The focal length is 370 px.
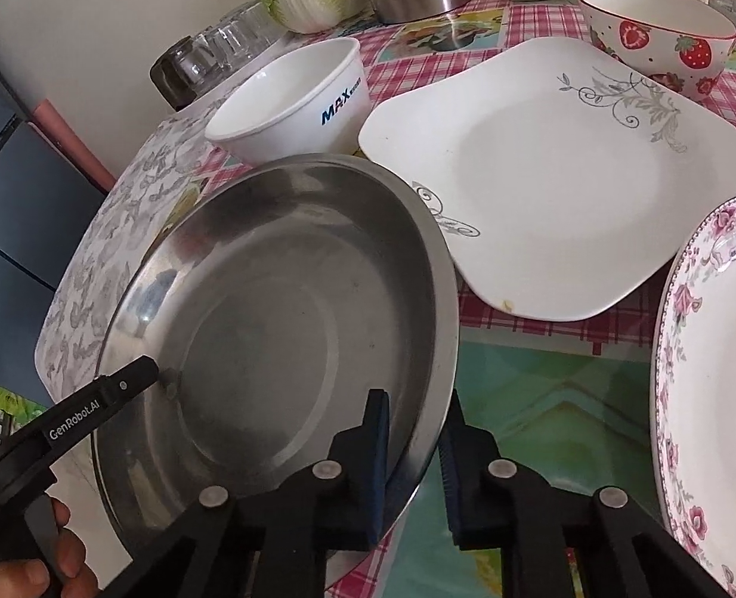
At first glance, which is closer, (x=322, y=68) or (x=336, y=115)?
(x=336, y=115)

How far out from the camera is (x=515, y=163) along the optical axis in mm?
169

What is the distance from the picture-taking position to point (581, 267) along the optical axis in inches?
4.68

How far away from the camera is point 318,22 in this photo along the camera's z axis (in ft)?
1.33

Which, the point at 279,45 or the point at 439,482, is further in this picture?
the point at 279,45

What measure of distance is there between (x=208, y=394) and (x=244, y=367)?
1.20 inches

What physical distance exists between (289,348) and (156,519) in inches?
5.01

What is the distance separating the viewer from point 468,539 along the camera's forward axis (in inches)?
2.45

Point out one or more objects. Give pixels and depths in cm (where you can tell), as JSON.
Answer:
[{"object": "white bowl", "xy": [290, 99]}, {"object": "square white plate", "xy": [559, 177], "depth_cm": 15.5}]

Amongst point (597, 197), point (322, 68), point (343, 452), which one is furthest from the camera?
point (322, 68)

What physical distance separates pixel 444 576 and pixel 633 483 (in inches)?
2.90

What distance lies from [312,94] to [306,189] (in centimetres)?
5.5

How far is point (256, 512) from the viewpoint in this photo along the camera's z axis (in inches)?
2.73

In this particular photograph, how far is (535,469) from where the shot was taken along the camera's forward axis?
0.11 metres

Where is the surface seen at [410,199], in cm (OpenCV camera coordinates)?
(1.7, -4.1, 14.7)

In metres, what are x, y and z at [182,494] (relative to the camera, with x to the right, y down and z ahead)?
(-0.105, 0.106, 0.162)

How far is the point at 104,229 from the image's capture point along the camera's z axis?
1.381ft

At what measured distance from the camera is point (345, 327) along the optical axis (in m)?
0.17
